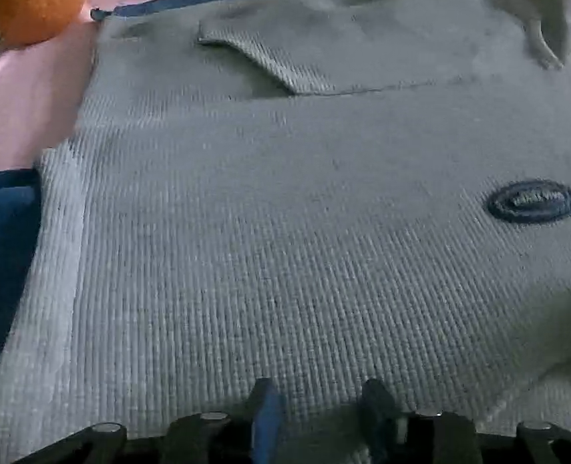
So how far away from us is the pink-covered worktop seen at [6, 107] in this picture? 12.6 inches.
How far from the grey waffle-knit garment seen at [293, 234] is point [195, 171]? 2.5 inches.
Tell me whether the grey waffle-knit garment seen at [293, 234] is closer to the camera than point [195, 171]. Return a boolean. True
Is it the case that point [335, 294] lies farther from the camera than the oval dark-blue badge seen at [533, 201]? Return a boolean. False
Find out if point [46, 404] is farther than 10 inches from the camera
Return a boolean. False
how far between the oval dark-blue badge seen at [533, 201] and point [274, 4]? 10.3 inches.
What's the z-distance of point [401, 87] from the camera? 11.0 inches.
